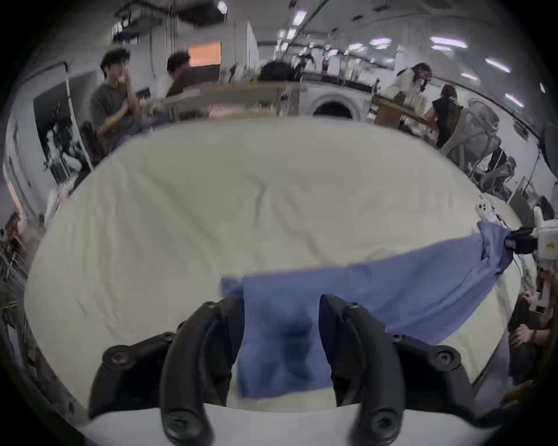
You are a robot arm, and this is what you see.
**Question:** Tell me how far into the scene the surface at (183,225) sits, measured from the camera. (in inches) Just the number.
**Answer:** 9

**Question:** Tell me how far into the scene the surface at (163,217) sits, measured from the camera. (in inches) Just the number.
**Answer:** 9

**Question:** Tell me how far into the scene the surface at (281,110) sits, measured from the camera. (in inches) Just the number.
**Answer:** 41

